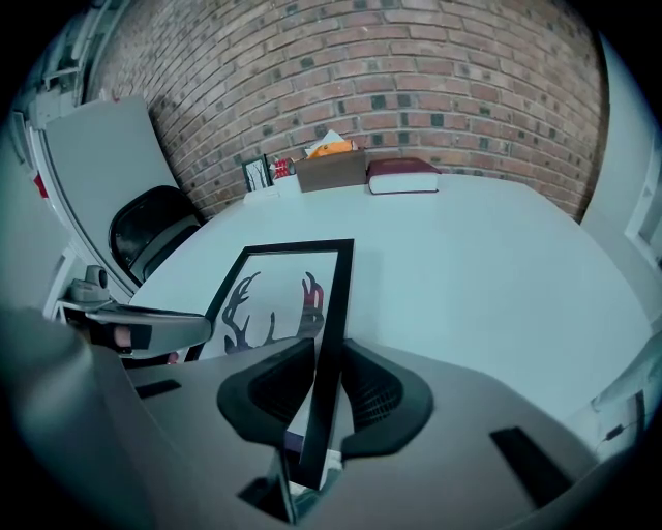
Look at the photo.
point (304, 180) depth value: 16.8 in
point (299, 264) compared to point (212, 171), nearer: Point (299, 264)
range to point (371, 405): 2.6 in
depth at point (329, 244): 6.0 in
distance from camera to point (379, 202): 12.0 in
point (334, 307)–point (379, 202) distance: 10.3 in
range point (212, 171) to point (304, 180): 20.4 in
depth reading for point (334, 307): 4.8 in
